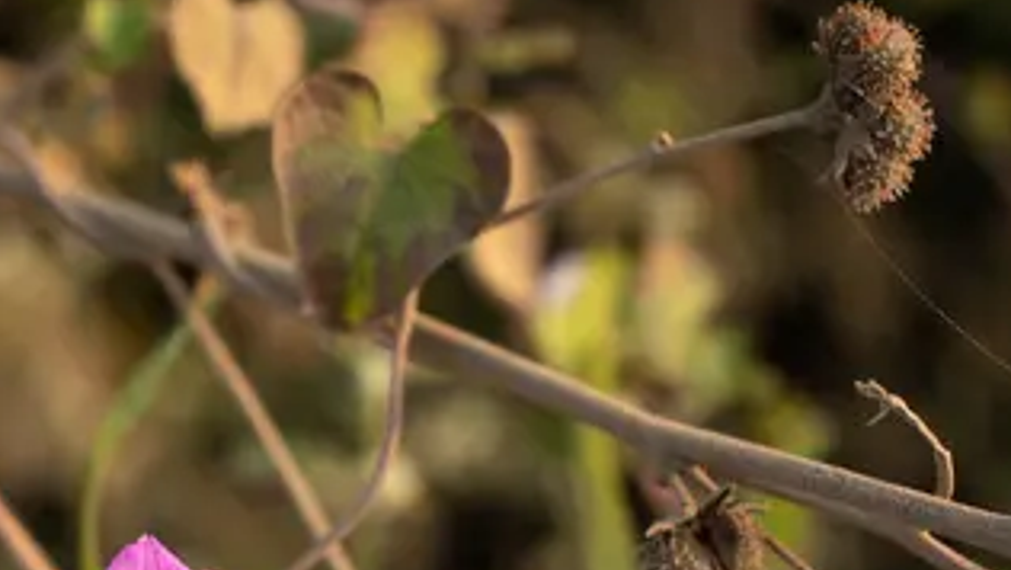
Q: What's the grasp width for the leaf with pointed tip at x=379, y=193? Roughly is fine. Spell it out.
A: one inch
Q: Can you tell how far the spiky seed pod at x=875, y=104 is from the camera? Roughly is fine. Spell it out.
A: thirteen inches
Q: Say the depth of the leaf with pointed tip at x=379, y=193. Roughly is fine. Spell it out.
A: fourteen inches
